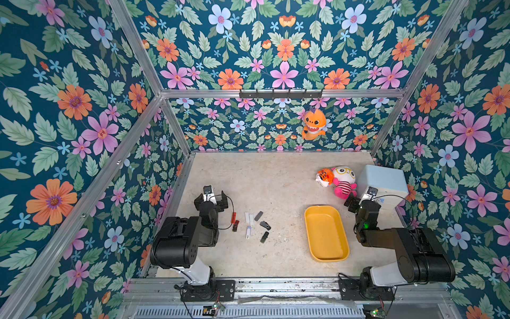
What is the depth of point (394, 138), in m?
1.072
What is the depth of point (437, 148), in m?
0.797
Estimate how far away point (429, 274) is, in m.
0.433
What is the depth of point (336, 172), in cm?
103.6
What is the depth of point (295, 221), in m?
0.937
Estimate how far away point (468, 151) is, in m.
0.678
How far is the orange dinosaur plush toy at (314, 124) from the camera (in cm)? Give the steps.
Physical size: about 11.4 cm
Endpoints: (303, 124), (326, 124)
Size in the image = 326 - 303 = 23 px
Focal length: about 190 px
Distance = focal length * physical size / size in the image = 190 * 11.4 / 23 = 94.2 cm
